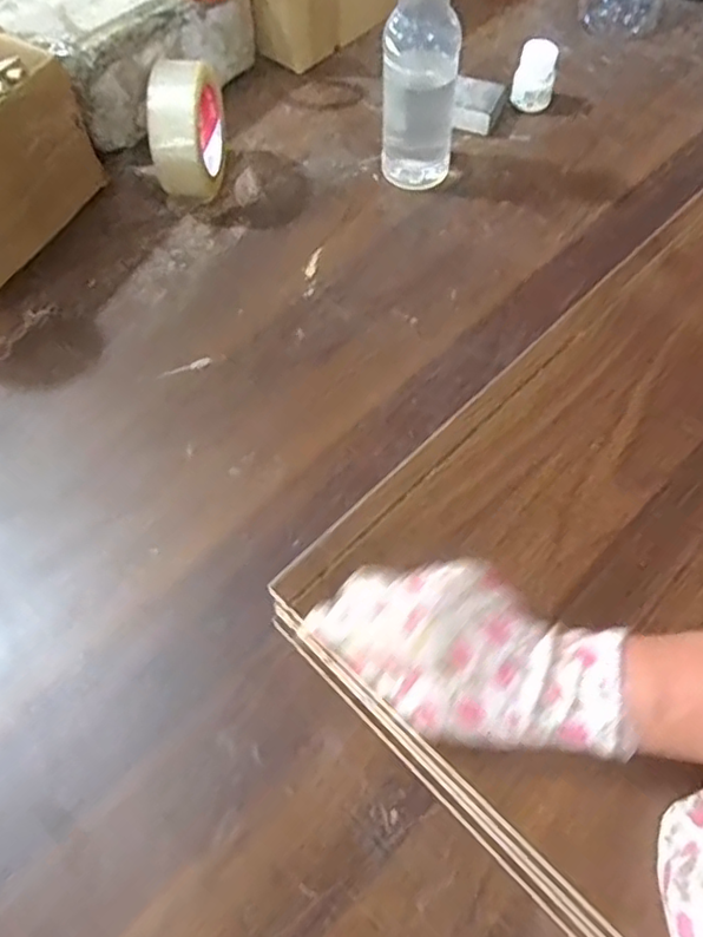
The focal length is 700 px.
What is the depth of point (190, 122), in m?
0.608
